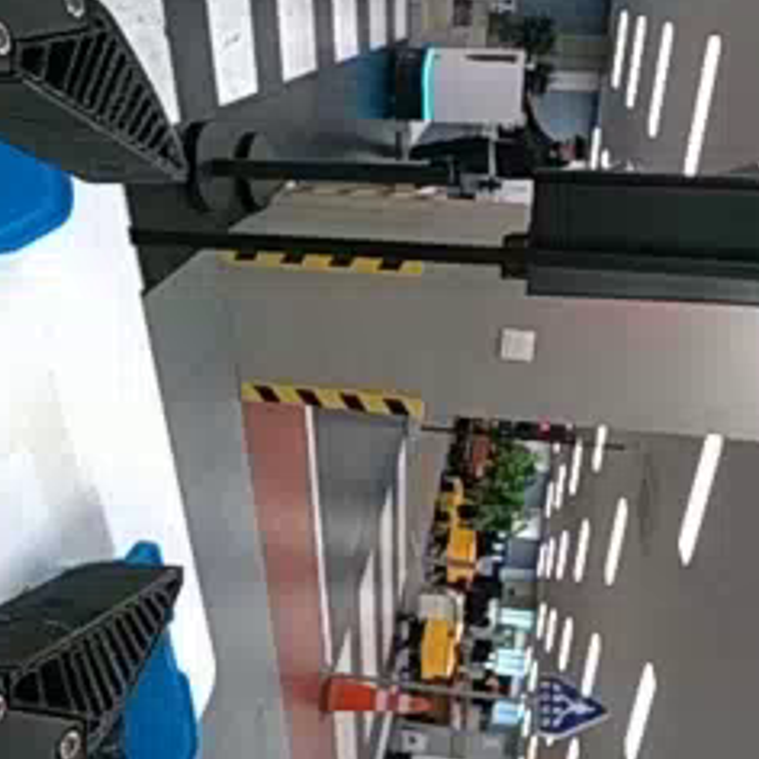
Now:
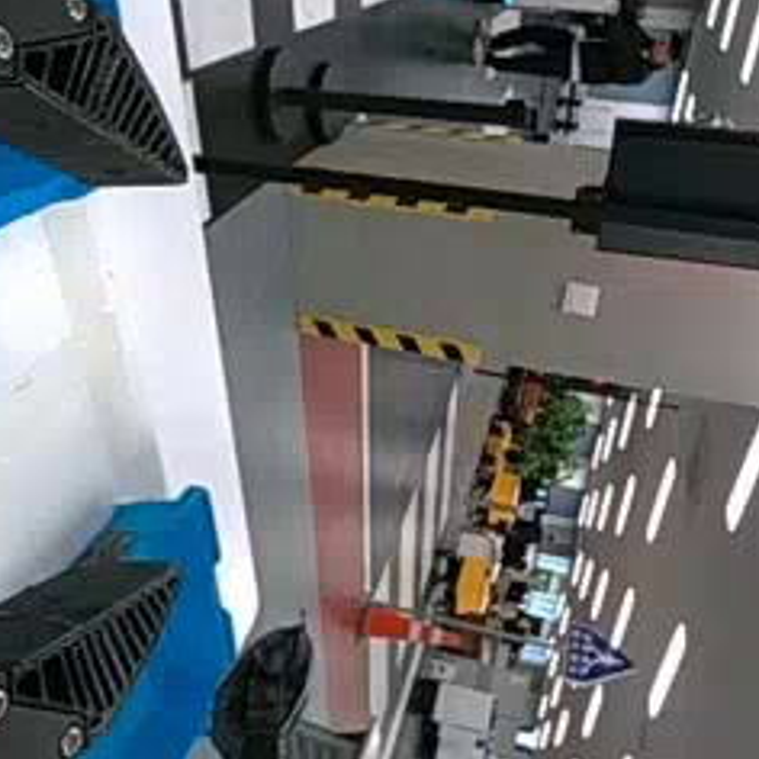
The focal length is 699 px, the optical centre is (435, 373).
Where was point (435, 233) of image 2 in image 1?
[371, 291]
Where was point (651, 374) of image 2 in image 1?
[587, 410]
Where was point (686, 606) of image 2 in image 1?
[651, 645]
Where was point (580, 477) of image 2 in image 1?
[535, 526]
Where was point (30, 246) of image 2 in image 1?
out of view
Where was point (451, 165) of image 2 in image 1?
[382, 224]
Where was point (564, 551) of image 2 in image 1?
[526, 604]
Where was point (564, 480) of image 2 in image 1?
[519, 531]
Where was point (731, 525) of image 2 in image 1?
[685, 557]
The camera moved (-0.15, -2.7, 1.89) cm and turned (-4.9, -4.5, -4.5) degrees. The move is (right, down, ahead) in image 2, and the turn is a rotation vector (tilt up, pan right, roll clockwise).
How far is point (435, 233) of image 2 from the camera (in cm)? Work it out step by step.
In image 1: (371, 291)
Lens distortion: small
Without the rotation = (371, 291) rotated by (4.9, 4.5, 4.5) degrees = (435, 227)
Shift in y = 227 - 233 = -6 px, too small to triangulate
Depth ≈ 264.0 cm
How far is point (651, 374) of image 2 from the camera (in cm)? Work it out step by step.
In image 1: (587, 410)
Lens distortion: small
Without the rotation = (587, 410) rotated by (4.9, 4.5, 4.5) degrees = (644, 365)
Shift in y = 365 - 374 = -9 px, too small to triangulate
Depth ≈ 273.9 cm
